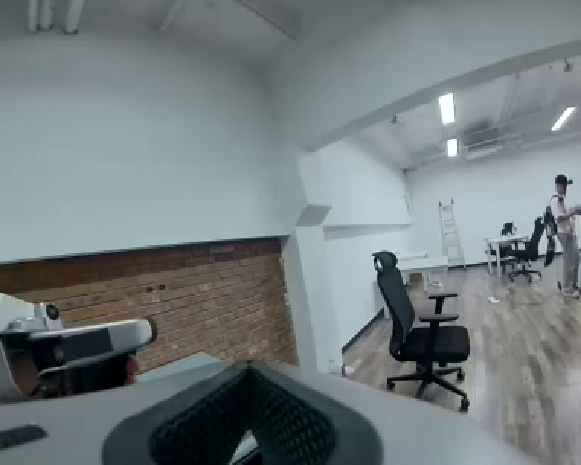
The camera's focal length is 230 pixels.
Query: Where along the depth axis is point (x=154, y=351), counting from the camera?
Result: I'd estimate 1.06 m.
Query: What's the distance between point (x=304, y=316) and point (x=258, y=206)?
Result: ~1.00 m
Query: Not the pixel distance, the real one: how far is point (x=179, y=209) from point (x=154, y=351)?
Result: roughly 0.84 m
